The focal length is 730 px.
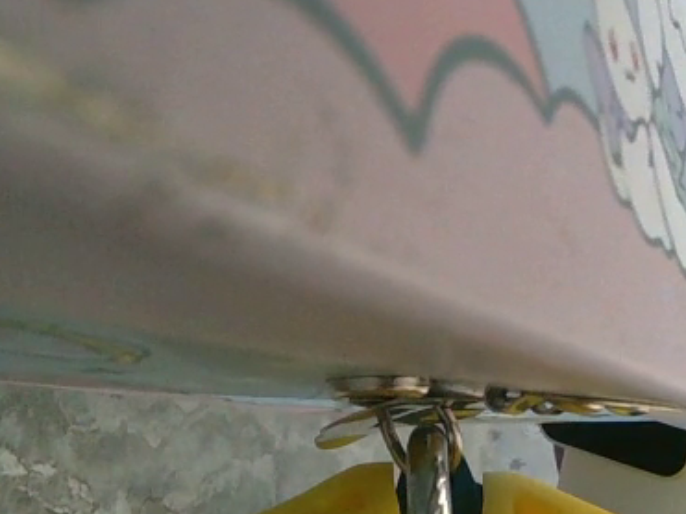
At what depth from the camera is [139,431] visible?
15.3 cm

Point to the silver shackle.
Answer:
(431, 511)

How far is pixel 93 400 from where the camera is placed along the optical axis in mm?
140

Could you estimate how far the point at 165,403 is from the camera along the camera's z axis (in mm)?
162

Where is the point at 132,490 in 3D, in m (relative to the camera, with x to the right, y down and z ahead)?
(-0.041, 0.046, 0.150)

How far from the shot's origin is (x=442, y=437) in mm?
80

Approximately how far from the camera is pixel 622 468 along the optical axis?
189 mm

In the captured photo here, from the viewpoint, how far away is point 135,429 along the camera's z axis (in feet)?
0.50

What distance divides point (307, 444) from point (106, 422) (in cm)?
10.5

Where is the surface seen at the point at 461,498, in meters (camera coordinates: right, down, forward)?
(0.013, 0.026, 0.079)

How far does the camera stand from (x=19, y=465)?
0.403 ft

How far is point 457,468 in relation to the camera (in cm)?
8.0
